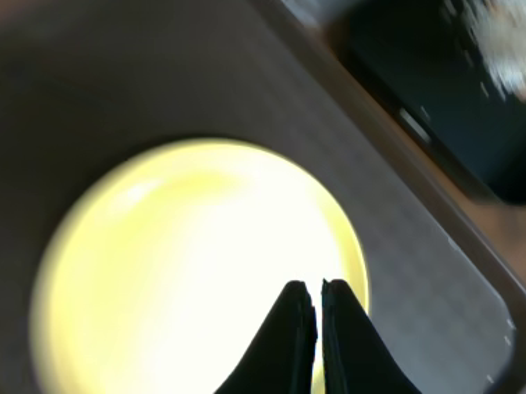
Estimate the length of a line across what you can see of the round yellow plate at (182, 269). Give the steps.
Actual span ≈ 20.0 cm
Edges: (34, 351), (327, 191)
Span in the image = sqrt((327 - 34)^2 + (351 - 191)^2) = 334 px
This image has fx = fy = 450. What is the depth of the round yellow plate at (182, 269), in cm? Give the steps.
Depth = focal length * actual span / span in the image = 450 * 20.0 / 334 = 26.9 cm
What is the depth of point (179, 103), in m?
0.313
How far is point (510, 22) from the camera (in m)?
0.375
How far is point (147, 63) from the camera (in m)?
0.316
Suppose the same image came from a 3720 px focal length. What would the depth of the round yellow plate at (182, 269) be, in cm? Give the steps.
Depth = focal length * actual span / span in the image = 3720 * 20.0 / 334 = 222.8 cm
